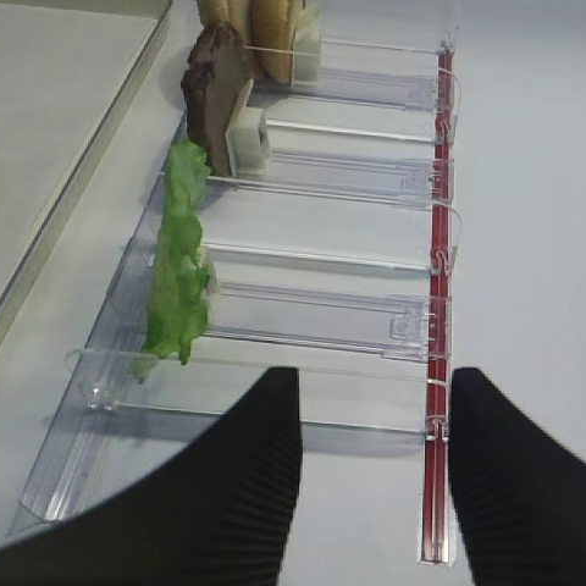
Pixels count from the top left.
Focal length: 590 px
Q: does the gripper need to shift left to line up with the red strip near (440, 318)
Yes or no?
A: no
Q: How far must you still advance to be level with the red strip near (440, 318)? (Unit: m)
A: 0.204 m
